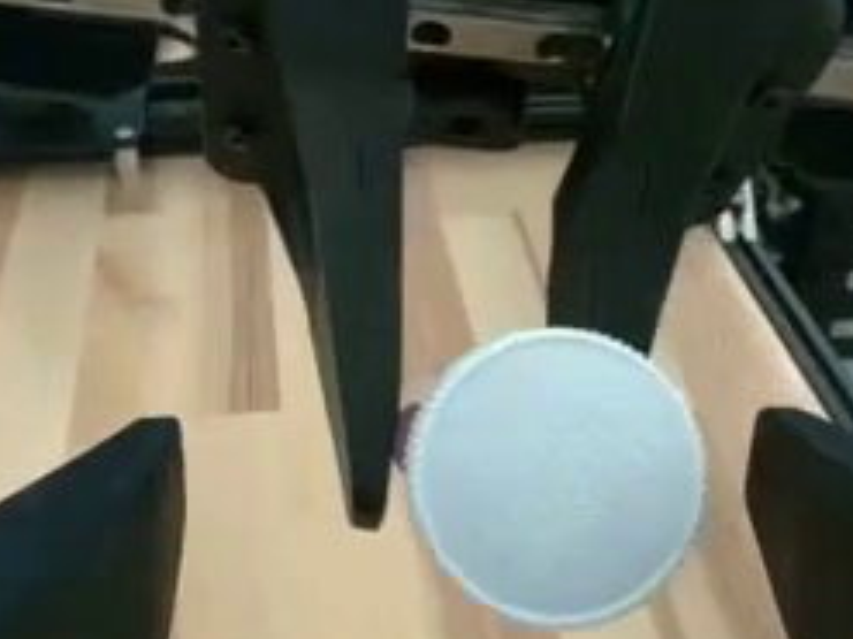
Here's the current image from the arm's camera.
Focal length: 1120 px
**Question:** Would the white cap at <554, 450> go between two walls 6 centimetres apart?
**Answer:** yes

